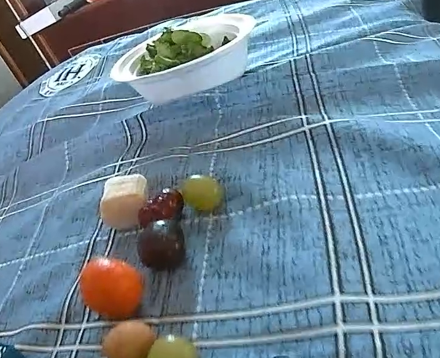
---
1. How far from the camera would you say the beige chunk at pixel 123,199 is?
23.4 cm
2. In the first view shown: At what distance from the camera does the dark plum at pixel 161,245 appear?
19.6 cm
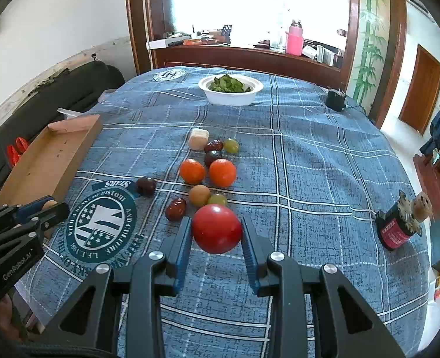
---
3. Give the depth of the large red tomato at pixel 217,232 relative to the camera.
10.3 cm
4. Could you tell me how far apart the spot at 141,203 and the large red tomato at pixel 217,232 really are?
15.2 cm
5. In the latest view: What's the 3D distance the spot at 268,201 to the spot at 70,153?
39.5 cm
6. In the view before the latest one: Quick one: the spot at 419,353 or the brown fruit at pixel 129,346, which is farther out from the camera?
The brown fruit at pixel 129,346
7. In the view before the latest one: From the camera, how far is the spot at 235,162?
26.0 cm
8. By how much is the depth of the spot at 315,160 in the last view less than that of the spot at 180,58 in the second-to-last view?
5.7 cm
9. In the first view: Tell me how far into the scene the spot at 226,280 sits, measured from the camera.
18.5 cm
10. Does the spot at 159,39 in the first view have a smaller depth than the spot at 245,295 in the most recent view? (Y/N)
N
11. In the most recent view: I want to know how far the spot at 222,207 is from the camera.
11.6 cm
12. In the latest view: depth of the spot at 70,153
28.4 cm
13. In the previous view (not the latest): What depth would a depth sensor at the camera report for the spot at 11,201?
34.4 cm
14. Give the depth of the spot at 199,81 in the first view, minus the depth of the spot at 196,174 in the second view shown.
10.4 cm
